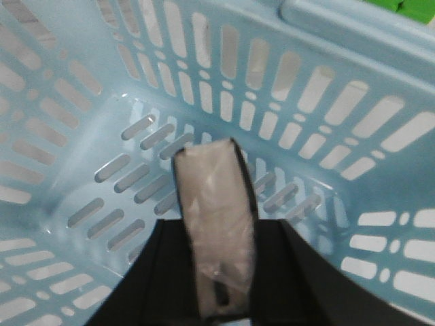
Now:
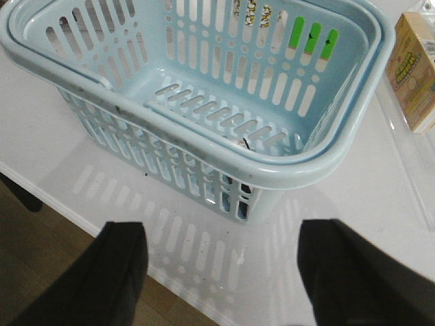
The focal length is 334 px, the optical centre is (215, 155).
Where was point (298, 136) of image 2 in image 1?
[340, 202]
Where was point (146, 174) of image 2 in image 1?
hidden
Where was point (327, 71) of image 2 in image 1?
[405, 157]
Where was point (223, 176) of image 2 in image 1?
out of view
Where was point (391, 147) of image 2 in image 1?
out of view
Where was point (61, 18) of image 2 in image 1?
out of view
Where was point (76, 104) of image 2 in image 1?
out of view
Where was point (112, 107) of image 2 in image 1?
out of view
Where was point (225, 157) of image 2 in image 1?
out of view
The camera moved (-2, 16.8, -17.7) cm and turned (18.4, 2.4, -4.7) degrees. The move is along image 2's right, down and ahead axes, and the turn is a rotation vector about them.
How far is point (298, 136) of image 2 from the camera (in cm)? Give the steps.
Match in image 1: (340, 202)
Lens distortion: small
With the camera's turn undone = (340, 202) rotated by (-18.4, -2.4, 4.7) degrees = (328, 330)
Parallax in y = 330 - 136 = 194 px
Pixels from centre = 330 - 155 = 175 px
Depth = (focal length · move down - pixels from centre · move ahead) / parallax = (334 · 16.8 - 175 · (-17.7)) / 194 = (5611.2 - (-3097.5)) / 194 = 8708.7 / 194 = 44.9 cm
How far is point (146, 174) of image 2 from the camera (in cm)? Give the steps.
Match in image 1: hidden, so can't triangulate
Depth by eye ≈ 41.8 cm
